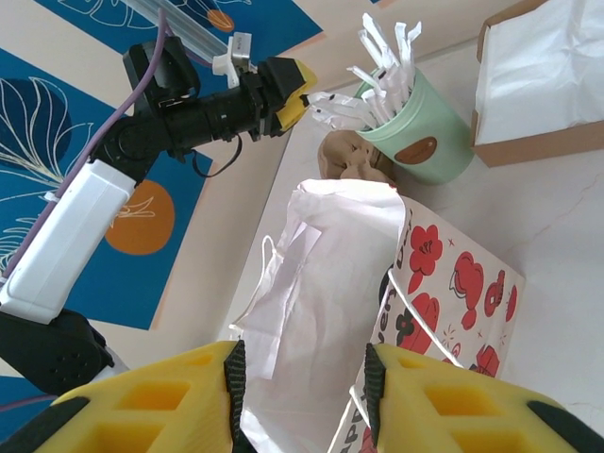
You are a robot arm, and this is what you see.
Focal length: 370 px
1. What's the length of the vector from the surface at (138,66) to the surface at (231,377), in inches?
Straight line: 16.5 inches.
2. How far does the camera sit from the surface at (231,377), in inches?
Around 3.1 inches.
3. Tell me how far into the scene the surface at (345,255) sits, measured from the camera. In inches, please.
The depth is 15.7 inches.
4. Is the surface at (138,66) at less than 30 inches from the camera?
yep
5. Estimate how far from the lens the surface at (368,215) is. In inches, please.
The depth is 14.2 inches.
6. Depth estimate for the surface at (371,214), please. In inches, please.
14.0 inches, roughly.
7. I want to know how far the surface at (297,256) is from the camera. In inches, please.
Roughly 14.1 inches from the viewpoint.
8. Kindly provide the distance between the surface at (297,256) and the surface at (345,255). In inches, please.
Straight line: 2.6 inches.
